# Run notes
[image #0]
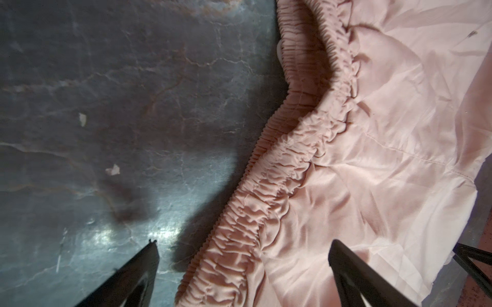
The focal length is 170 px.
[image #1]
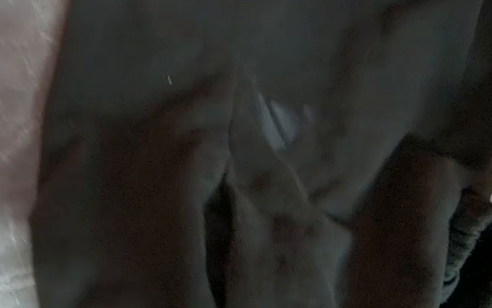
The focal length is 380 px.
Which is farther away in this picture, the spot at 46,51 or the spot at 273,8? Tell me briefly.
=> That would be the spot at 273,8.
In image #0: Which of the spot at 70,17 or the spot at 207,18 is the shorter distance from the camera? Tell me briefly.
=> The spot at 70,17, it seems.
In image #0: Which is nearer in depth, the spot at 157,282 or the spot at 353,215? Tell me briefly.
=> Looks like the spot at 157,282.
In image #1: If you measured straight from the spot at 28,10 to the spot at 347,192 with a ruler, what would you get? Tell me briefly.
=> ~22 centimeters
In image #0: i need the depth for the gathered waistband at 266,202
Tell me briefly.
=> Approximately 13 centimeters.
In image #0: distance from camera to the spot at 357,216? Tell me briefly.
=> Depth: 17 centimeters.
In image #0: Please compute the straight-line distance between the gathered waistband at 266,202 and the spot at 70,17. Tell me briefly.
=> Around 14 centimeters, point to point.
